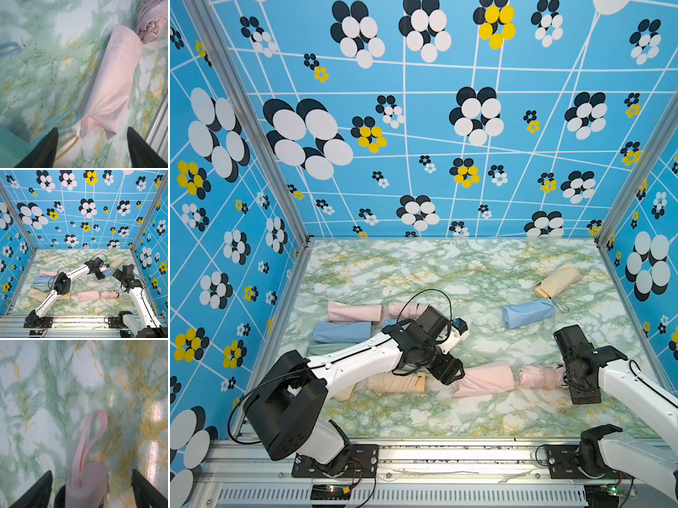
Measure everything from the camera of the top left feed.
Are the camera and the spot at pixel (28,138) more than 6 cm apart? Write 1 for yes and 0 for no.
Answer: 1
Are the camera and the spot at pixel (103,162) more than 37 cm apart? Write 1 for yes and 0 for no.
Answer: 0
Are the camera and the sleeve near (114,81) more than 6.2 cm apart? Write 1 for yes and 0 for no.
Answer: 1
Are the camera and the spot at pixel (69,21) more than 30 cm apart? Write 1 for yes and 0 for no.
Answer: 0
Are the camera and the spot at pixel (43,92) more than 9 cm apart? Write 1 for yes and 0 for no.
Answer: 1
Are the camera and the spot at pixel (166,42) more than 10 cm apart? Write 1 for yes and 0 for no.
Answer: 1
